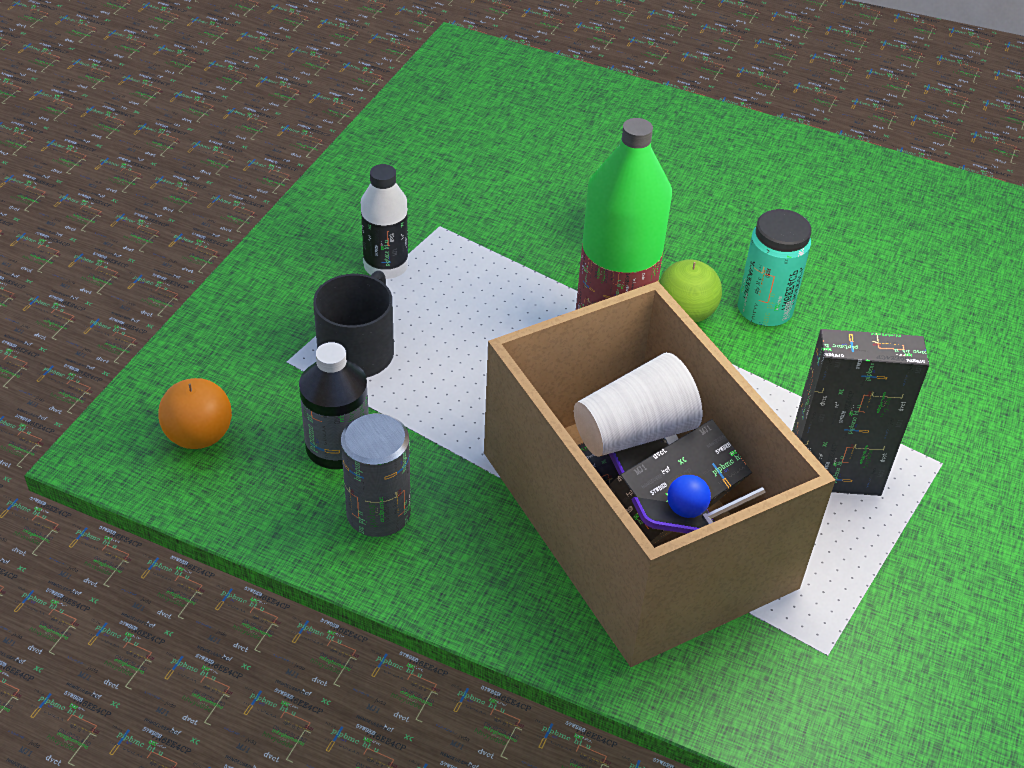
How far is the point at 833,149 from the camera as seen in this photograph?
1.897m

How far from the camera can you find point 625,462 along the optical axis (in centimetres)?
134.7

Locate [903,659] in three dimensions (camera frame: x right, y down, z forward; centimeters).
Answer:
(37.7, 26.5, 133.2)

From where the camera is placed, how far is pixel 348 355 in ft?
5.024

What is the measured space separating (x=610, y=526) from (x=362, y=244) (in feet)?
2.058

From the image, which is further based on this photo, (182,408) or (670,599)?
(182,408)

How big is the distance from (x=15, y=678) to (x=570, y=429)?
130.6 centimetres

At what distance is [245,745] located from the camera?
2273mm

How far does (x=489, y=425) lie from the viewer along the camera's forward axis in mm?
1444

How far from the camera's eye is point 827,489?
126.5 cm

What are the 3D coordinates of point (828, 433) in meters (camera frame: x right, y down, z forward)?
(0.322, 0.050, 1.404)

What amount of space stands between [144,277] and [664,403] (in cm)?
199.1

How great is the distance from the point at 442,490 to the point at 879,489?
462 millimetres

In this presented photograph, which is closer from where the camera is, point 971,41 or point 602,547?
point 602,547

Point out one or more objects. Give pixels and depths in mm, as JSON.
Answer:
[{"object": "cup", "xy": [640, 407], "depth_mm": 1312}]

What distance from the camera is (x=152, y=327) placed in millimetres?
2939

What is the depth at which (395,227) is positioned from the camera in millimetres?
1623

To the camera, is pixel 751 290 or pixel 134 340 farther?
pixel 134 340
